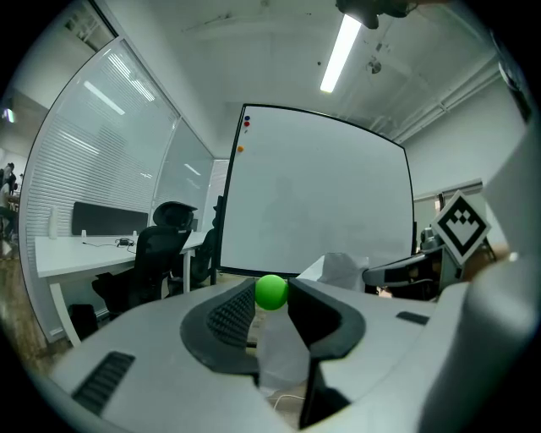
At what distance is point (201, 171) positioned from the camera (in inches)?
88.67

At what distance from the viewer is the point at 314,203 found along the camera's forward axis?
1.860ft

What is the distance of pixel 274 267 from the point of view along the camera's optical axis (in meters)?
0.536

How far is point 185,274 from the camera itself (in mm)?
1157

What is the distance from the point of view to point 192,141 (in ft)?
5.847

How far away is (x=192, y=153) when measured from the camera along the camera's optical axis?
1863mm

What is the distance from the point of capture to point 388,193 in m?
0.597

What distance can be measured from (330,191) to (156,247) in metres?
0.969

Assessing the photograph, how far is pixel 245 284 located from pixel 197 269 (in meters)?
1.540

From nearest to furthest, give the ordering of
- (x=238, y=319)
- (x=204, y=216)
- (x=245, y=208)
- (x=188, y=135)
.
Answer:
(x=238, y=319) < (x=245, y=208) < (x=188, y=135) < (x=204, y=216)

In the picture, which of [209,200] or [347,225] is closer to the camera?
[347,225]

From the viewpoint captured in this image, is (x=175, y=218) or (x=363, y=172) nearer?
(x=363, y=172)

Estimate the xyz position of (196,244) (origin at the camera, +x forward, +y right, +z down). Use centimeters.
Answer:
(128.3, -81.6, 31.8)

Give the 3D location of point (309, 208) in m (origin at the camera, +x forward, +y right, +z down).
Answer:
(0.564, 0.180, -0.035)

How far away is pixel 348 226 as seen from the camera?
567 mm

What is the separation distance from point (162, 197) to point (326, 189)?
1.885 m

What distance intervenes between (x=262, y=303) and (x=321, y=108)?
3551 millimetres

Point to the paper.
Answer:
[282, 359]

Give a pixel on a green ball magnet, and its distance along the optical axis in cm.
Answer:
(270, 293), 10.3 cm
